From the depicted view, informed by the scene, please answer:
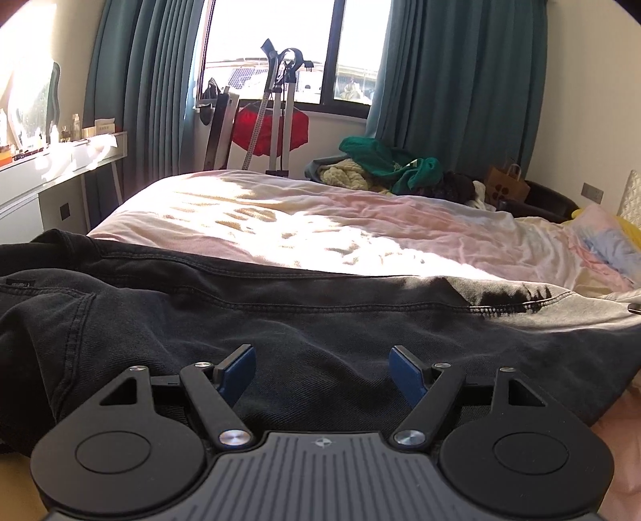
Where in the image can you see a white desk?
(48, 180)

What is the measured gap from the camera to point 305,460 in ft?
0.174

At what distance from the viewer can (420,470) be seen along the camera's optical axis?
0.048 metres

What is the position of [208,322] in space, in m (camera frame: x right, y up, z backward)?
(-0.096, -0.037, -0.236)

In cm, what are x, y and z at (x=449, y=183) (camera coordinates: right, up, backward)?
(65.6, 49.3, -140.8)

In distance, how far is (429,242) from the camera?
557 mm

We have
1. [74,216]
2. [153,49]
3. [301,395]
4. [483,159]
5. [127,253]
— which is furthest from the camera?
[483,159]

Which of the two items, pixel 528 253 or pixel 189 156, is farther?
pixel 189 156

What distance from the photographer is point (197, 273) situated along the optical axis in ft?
0.923

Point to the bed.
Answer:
[321, 216]

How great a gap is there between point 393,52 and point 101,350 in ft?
6.291

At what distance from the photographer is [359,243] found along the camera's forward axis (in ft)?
1.617

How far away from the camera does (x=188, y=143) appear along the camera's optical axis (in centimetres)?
157.2

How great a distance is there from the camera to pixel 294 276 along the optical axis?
1.024 feet

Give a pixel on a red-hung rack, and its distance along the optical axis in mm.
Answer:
(277, 120), 1170 mm

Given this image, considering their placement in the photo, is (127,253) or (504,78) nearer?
(127,253)

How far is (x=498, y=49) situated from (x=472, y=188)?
1.189m

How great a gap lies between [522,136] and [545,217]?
0.990 m

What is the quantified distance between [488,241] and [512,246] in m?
0.090

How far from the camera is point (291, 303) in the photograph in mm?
281
